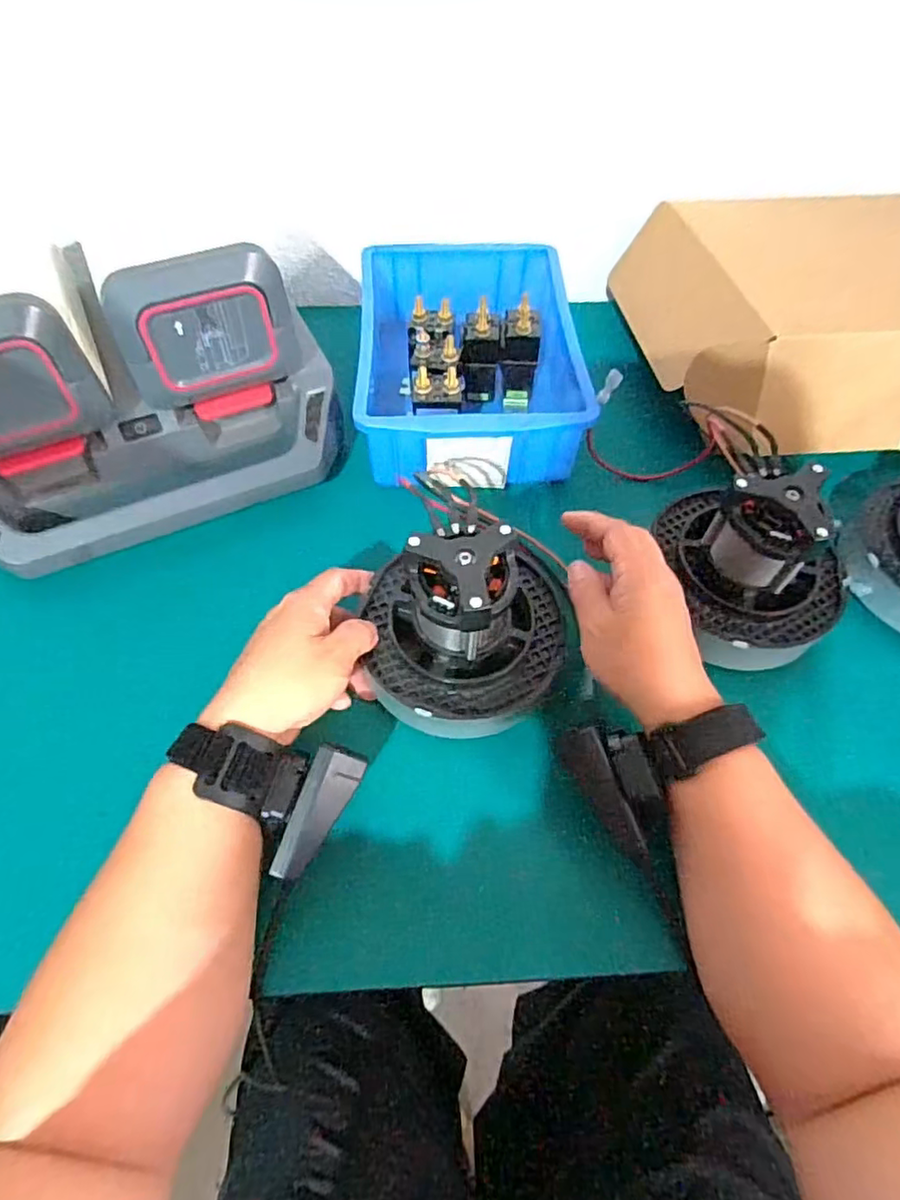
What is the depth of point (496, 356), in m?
0.476
